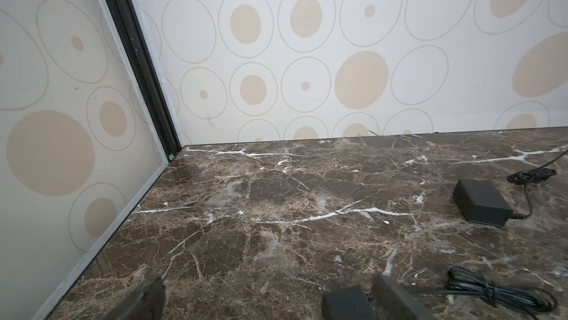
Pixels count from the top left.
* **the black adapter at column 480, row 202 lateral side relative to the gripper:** right
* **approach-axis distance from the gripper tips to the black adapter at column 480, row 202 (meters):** 0.133
